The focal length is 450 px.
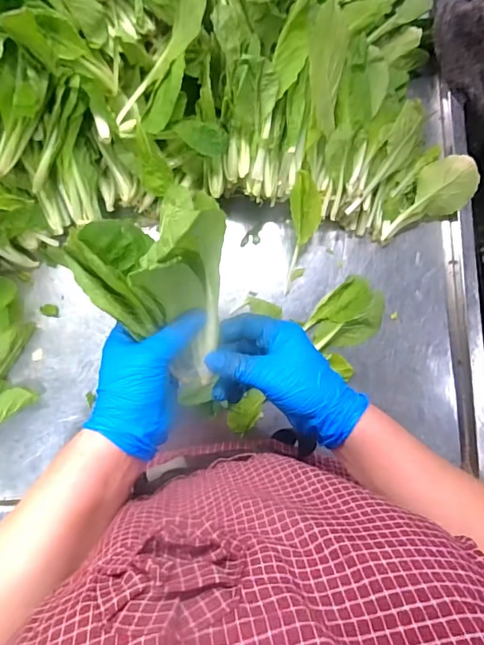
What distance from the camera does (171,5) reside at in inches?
18.81

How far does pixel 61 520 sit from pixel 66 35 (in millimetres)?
411

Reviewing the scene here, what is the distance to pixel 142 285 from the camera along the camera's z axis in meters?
0.347

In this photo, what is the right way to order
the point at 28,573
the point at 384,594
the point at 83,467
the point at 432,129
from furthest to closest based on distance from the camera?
the point at 432,129 → the point at 83,467 → the point at 28,573 → the point at 384,594

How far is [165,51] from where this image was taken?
476mm

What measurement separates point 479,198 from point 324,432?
2.457 feet

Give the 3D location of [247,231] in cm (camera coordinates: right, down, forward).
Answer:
(0.7, -11.9, 58.3)

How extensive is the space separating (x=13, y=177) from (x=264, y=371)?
0.357m

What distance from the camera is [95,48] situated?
43.7 centimetres

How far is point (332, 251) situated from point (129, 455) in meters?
0.375

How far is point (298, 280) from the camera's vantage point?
58.0 cm

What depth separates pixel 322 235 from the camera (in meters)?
0.590

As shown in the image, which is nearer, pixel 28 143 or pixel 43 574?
pixel 43 574

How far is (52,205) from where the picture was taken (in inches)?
20.09

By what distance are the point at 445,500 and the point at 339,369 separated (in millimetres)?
230

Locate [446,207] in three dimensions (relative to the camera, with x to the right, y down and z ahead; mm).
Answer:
(265, -149, 577)

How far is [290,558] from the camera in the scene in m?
0.232

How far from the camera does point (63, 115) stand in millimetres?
444

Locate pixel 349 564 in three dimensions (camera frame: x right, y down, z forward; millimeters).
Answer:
(54, 121, 223)

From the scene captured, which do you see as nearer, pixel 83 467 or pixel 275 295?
pixel 83 467

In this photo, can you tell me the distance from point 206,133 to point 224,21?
0.103 metres

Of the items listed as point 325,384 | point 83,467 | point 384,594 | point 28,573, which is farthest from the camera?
point 325,384
